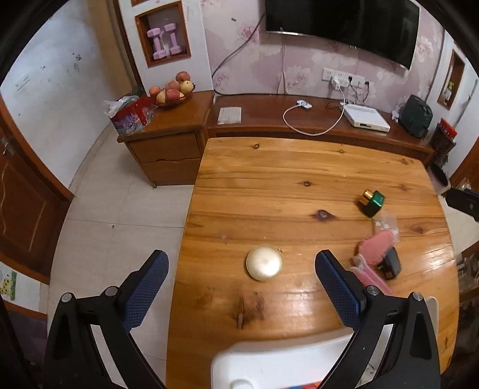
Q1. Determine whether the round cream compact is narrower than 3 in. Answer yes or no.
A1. yes

